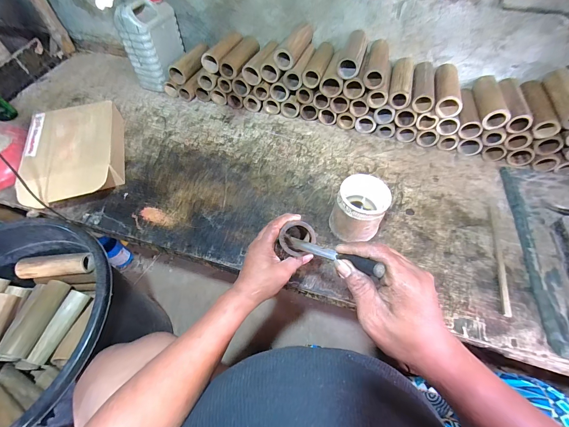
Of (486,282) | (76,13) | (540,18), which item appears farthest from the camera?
(76,13)

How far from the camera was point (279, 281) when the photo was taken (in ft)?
1.356

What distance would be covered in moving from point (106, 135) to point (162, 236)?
1.074 ft

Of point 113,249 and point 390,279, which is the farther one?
point 113,249

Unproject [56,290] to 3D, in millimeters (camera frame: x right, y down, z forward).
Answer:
(-613, 208, 733)

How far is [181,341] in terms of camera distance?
36.0cm

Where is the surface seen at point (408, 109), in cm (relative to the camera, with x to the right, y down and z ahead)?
(32.3, -27.1, 71.0)

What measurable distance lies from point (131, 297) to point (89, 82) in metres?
0.784

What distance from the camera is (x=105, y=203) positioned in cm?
66.9

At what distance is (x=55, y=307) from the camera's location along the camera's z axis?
717 millimetres

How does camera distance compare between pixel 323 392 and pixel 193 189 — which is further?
pixel 193 189

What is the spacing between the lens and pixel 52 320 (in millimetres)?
707

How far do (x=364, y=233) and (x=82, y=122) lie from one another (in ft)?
2.531

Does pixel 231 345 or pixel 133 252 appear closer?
pixel 231 345

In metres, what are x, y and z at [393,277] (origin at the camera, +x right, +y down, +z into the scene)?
(0.096, 0.056, 0.241)

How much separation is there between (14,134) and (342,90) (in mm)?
901

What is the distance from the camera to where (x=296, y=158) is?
2.447 feet

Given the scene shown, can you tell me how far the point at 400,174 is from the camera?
2.359ft

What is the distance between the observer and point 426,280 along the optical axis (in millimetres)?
240

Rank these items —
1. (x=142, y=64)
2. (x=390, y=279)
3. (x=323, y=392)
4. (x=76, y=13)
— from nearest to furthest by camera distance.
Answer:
(x=390, y=279)
(x=323, y=392)
(x=142, y=64)
(x=76, y=13)

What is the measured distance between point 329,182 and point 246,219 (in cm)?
23.0

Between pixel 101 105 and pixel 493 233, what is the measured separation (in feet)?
3.444

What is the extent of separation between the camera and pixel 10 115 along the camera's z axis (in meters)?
0.866
